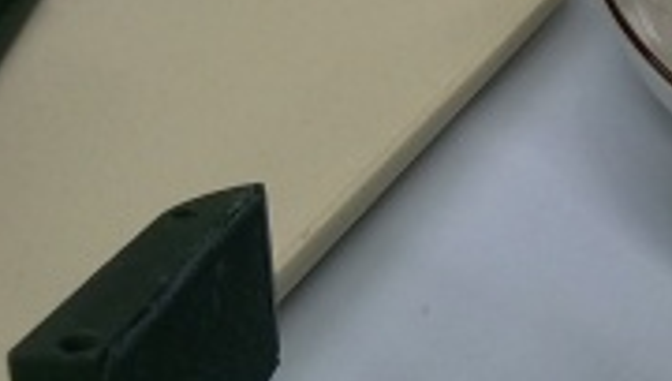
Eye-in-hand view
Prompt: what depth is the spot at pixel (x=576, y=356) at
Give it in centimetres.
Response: ~14 centimetres.

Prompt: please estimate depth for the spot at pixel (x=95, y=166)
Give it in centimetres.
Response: ~19 centimetres.

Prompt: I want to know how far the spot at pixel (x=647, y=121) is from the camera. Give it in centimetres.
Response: ~17 centimetres.

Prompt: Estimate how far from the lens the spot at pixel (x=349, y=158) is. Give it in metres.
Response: ~0.17 metres.

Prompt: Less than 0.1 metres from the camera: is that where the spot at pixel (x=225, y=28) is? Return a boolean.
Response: False

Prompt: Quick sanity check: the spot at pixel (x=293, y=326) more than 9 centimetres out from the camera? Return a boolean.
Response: True

